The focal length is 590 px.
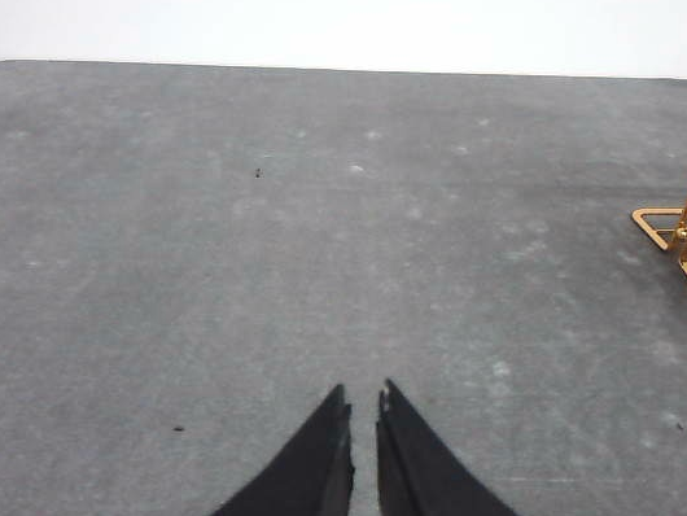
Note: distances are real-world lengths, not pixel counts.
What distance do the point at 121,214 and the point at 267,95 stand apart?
0.265 meters

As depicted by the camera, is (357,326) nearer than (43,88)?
Yes

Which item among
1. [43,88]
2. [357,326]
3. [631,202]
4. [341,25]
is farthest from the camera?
[341,25]

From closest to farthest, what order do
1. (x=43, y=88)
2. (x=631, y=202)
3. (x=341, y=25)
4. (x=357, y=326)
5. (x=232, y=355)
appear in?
1. (x=232, y=355)
2. (x=357, y=326)
3. (x=631, y=202)
4. (x=43, y=88)
5. (x=341, y=25)

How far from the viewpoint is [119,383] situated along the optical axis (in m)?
0.277

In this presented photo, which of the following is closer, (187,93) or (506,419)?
(506,419)

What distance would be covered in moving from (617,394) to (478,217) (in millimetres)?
171

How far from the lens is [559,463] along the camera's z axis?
0.798 ft

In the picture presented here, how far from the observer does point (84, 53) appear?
695mm

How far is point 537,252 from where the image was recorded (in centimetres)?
37.9

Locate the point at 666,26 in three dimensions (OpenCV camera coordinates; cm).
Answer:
(37.0, -26.5, 66.7)

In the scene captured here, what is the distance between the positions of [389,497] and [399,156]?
423 millimetres

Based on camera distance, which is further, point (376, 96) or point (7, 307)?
point (376, 96)

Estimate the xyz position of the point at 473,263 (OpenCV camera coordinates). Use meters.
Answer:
(0.082, 0.004, 0.367)

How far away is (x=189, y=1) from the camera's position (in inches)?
26.06

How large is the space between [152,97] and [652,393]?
0.520 meters

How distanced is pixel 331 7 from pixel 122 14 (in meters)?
0.233

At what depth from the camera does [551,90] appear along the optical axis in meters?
0.663

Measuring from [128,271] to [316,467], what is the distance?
0.947 feet

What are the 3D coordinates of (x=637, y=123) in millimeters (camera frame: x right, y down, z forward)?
(292, -133, 579)

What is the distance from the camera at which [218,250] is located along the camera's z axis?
1.218 ft

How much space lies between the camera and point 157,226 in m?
0.394

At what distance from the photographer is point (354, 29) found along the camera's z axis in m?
0.676
